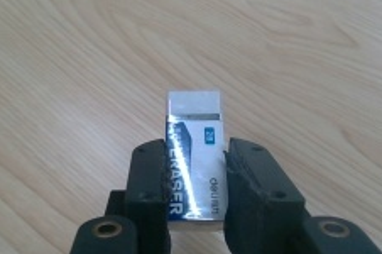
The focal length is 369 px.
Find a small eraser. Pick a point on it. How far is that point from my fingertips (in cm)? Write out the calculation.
Where the fingertips would meet: pixel (193, 170), depth ≈ 11.2 cm
Small eraser: pixel (193, 159), depth ≈ 9.3 cm
Forward = object depth − fingertip depth = 9.3 − 11.2 = -1.9 cm
Right of the fingertips ≈ -0.2 cm
Down from the fingertips ≈ -0.4 cm
Distance = √(forward² + right² + down²) = √((-1.9)² + (-0.2)² + (-0.4)²) = 2.0 cm
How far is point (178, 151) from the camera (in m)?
0.094
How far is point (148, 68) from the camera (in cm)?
18.6
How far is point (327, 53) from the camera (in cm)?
18.1
